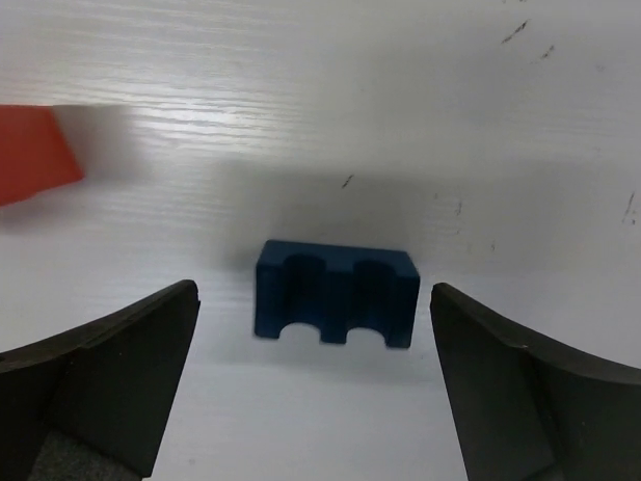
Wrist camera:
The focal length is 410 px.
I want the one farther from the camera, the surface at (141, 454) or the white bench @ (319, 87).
The white bench @ (319, 87).
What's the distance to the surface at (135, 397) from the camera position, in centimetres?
10.3 centimetres.
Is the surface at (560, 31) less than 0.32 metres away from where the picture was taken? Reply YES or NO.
YES.
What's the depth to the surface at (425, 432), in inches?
7.8 inches.
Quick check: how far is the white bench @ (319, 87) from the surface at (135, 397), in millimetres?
118 millimetres.
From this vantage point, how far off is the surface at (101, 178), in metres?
0.163 metres.
